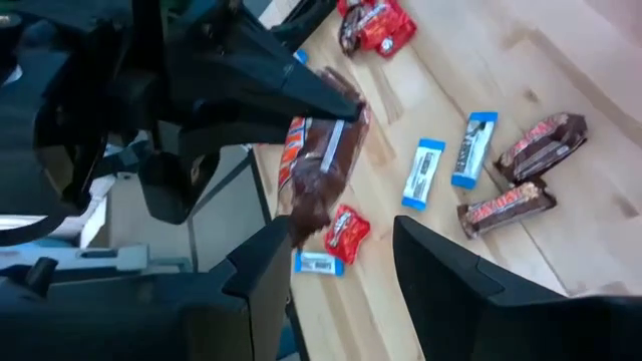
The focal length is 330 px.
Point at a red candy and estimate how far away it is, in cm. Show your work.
Location: (348, 232)
Edge pixels: (335, 256), (356, 214)
Size in the image = √((356 − 335)² + (256 − 214)²) = 47 px
Real size ≈ 7.0 cm
Depth = focal length × real size / size in the image = 330 × 7.0 / 47 = 49.1 cm
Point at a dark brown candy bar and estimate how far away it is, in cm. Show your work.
Location: (527, 200)
Edge pixels: (502, 195), (511, 221)
Size in the image = √((511 − 502)² + (221 − 195)²) = 28 px
Real size ≈ 3.0 cm
Depth = focal length × real size / size in the image = 330 × 3.0 / 28 = 35.4 cm
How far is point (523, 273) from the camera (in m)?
0.344
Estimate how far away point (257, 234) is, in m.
0.087
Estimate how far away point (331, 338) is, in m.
0.490
